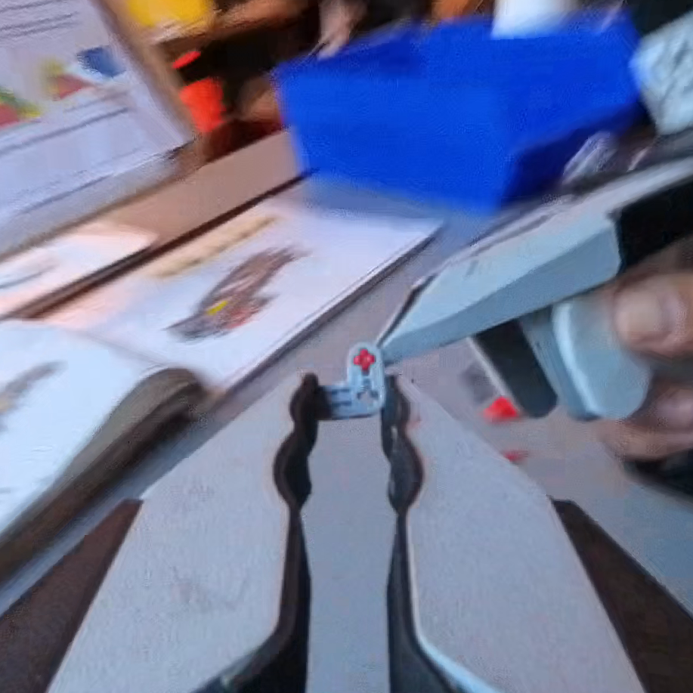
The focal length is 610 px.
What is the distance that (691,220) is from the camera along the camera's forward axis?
16.1 centimetres

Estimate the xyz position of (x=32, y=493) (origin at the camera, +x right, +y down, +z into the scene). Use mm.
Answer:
(-135, 65, 256)

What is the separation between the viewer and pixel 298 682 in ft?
0.245

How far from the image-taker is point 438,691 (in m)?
0.064

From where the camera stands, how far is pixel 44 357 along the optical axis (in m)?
0.371

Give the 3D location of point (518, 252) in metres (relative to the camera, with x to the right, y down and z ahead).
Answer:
(0.044, -0.022, 0.159)

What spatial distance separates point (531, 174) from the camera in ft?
1.739

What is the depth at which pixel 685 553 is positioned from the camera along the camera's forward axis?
0.223 m

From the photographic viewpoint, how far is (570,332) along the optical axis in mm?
165

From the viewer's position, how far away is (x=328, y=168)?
0.681 metres
